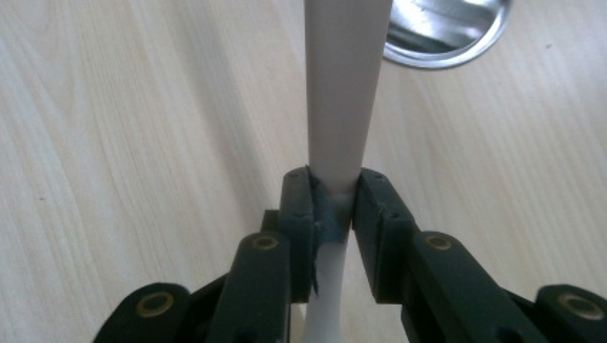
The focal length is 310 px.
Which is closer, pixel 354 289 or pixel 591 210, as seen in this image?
pixel 354 289

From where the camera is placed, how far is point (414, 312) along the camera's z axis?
2.78 inches

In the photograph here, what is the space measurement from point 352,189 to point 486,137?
0.156 metres

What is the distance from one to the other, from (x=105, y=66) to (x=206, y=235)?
0.109 meters

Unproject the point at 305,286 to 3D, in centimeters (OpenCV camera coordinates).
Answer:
(0.1, 2.9, 7.8)

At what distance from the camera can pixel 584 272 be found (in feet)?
0.684

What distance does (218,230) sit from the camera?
0.171 metres

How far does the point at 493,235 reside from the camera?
0.200 meters

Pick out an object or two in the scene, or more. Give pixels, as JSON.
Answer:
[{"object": "handle", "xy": [345, 86]}]

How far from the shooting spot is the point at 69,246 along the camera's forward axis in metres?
0.158

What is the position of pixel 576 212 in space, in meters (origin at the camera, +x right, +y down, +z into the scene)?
(0.188, 0.028, 0.212)

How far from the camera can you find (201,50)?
18.0 cm

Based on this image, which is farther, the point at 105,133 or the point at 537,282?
the point at 537,282

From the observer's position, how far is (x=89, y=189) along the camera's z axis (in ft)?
0.533

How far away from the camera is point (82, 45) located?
0.169 m

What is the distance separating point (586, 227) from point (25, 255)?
13.33 inches

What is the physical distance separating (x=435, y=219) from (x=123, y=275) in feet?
0.594

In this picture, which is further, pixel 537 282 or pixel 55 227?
pixel 537 282
